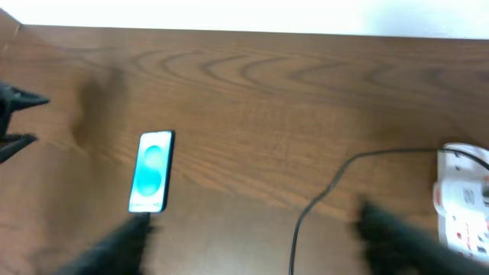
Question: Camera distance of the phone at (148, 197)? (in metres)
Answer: roughly 0.460 m

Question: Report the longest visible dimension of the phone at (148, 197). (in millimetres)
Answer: roughly 156 mm

